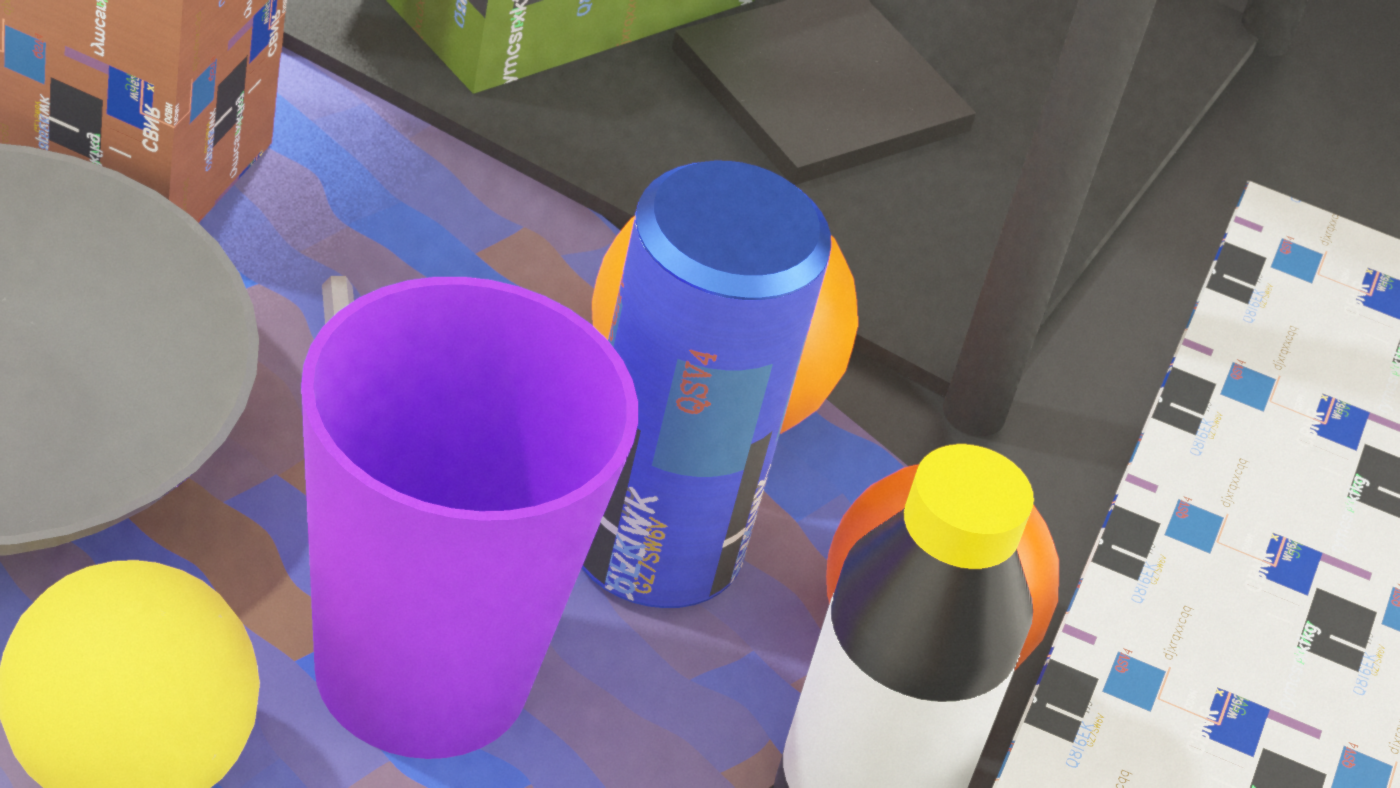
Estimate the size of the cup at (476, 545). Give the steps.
Physical size ≈ 13.1 cm
Edges: (464, 277), (485, 745)
Size in pixels = √((485 - 464)² + (745 - 277)²) = 468 px
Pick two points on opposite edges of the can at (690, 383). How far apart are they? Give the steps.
Physical size ≈ 4.6 cm
Edges: (626, 367), (786, 407)
Size in pixels = √((786 - 626)² + (407 - 367)²) = 165 px
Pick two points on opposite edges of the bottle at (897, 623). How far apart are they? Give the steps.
Physical size ≈ 5.0 cm
Edges: (830, 602), (1016, 661)
Size in pixels = √((1016 - 830)² + (661 - 602)²) = 195 px
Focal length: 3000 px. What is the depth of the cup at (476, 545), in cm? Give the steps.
Distance from the camera = focal length · physical size / size in pixels = 3000 · 13.1 / 468 = 84.0 cm
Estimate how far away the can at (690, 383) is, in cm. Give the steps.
Distance from the camera = focal length · physical size / size in pixels = 3000 · 4.6 / 165 = 83.6 cm
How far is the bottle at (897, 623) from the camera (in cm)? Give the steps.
Distance from the camera = focal length · physical size / size in pixels = 3000 · 5.0 / 195 = 76.9 cm
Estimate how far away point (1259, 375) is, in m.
0.912
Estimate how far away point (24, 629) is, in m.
0.762
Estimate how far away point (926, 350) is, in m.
0.962
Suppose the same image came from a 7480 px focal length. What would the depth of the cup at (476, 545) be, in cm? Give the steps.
Distance from the camera = focal length · physical size / size in pixels = 7480 · 13.1 / 468 = 209.4 cm
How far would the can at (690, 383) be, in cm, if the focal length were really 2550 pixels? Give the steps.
Distance from the camera = focal length · physical size / size in pixels = 2550 · 4.6 / 165 = 71.1 cm
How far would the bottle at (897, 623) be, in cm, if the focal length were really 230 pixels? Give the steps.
Distance from the camera = focal length · physical size / size in pixels = 230 · 5.0 / 195 = 5.9 cm
